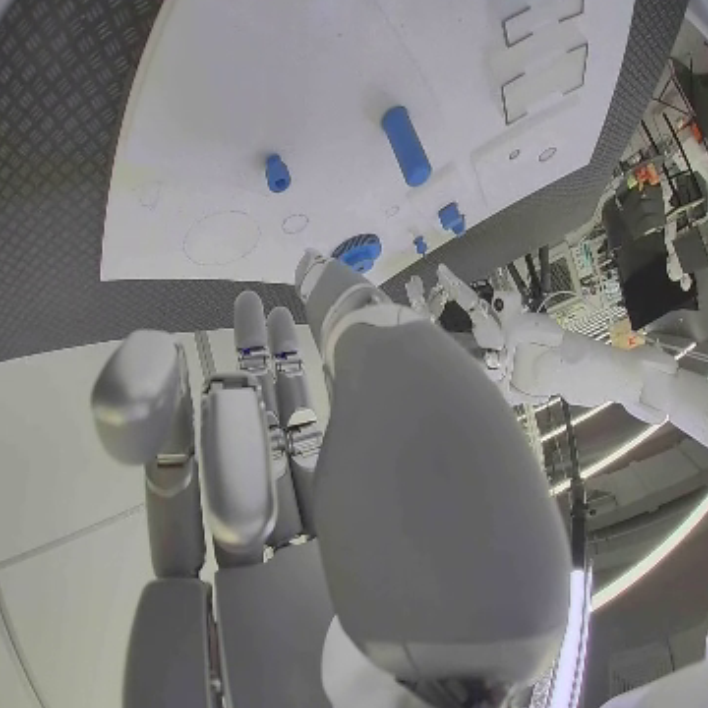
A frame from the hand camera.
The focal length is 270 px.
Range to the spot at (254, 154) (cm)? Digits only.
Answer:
13.8
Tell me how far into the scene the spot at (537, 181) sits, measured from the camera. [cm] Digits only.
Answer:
26.4
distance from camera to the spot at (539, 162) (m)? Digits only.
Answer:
0.221
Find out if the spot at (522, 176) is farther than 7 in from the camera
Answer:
Yes
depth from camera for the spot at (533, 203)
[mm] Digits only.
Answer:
329
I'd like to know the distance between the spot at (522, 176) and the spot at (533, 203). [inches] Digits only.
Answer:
4.8
